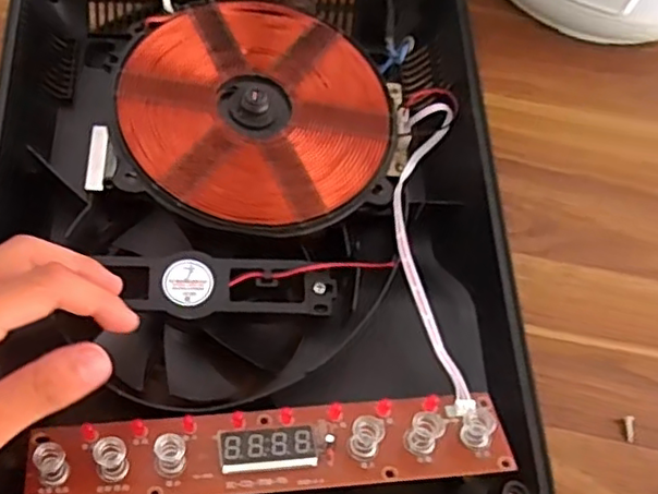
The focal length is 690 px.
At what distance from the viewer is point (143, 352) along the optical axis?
13.07 inches

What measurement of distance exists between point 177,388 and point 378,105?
201mm

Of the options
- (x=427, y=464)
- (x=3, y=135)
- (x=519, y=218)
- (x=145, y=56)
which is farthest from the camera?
(x=519, y=218)

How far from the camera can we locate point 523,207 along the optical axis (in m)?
0.453

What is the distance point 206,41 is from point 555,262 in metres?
0.242

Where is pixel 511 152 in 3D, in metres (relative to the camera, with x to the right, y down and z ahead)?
(0.112, -0.058, 0.473)

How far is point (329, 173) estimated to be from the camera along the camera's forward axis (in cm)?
38.0

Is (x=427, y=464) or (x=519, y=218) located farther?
(x=519, y=218)

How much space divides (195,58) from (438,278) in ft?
0.611

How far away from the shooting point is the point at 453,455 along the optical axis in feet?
1.000

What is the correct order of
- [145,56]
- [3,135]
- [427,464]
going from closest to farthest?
[427,464] < [3,135] < [145,56]

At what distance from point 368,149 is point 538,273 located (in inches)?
4.95

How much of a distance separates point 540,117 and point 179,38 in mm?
242

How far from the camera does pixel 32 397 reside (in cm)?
23.8

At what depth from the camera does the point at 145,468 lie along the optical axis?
0.279 metres

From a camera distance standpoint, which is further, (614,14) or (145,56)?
(614,14)

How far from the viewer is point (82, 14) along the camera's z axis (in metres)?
0.443

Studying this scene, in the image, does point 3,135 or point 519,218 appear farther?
point 519,218

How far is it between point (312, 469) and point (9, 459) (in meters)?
0.132

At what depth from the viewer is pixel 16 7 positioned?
397 millimetres

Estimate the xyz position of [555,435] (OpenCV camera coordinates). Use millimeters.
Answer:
(117, 102, 380)

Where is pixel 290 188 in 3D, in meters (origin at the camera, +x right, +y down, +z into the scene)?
(-0.023, -0.030, 0.371)

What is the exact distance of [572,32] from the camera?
544mm
